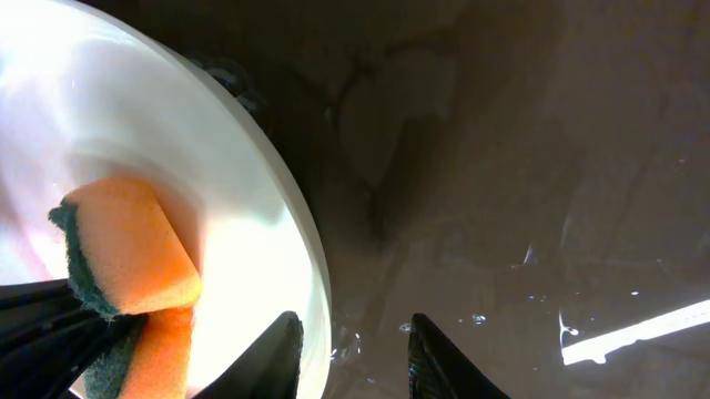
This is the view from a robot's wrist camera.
- depth of pixel column 554, row 200
A. 0.05 metres
B. 0.19 metres
C. 0.10 metres
- C
- Is pixel column 22, row 67 in front of pixel column 195, row 91, as seen from the camera?
A. No
B. Yes
- A
- pixel column 189, row 227 further than 0.25 metres from cam
A. No
B. Yes
- A
- What depth does the camera see pixel column 285, row 261 at?
A. 0.05 metres
B. 0.03 metres
C. 0.08 metres
D. 0.12 metres
- D
- How far is it from pixel column 189, row 227 over to pixel column 285, row 261?
A. 0.13 metres
B. 0.02 metres
C. 0.04 metres
D. 0.07 metres
- C
- how far is it pixel column 195, row 91 to pixel column 41, row 377
A. 0.03 metres
B. 0.06 metres
C. 0.11 metres
- C
- What's the z-distance of pixel column 204, row 247 from the camera?
A. 0.13 metres
B. 0.60 metres
C. 1.26 metres
D. 0.28 metres
- A
- depth from camera for pixel column 41, row 377
A. 0.12 metres
B. 0.26 metres
C. 0.58 metres
- A
